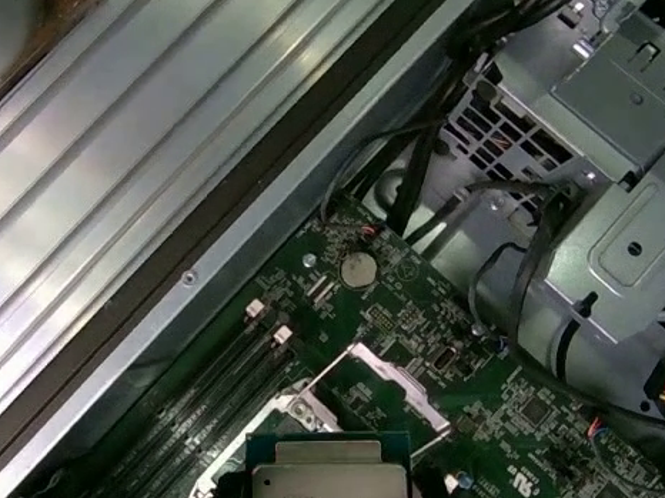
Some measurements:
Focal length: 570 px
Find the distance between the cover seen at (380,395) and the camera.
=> Around 313mm
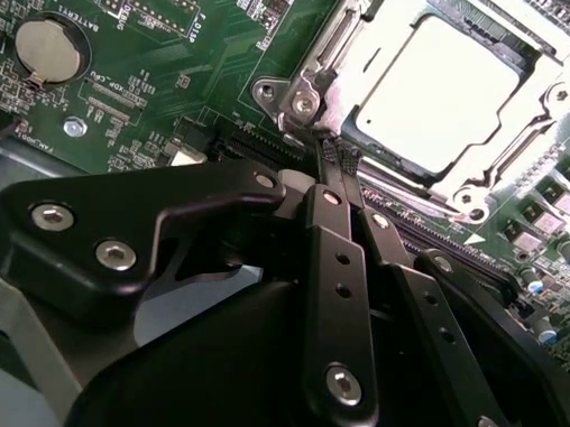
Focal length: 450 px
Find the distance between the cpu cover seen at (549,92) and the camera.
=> Around 138mm
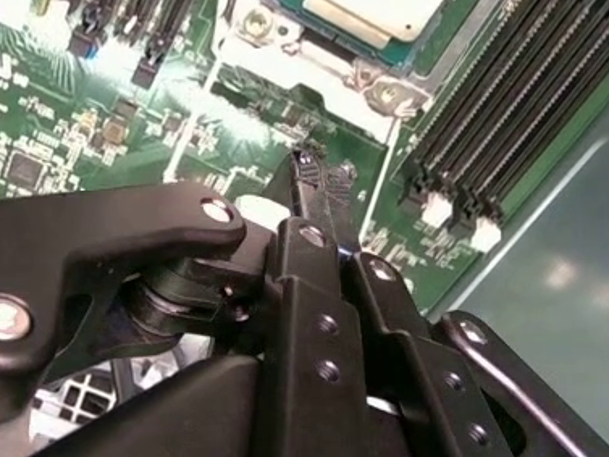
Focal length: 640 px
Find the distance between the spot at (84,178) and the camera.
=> Around 224mm
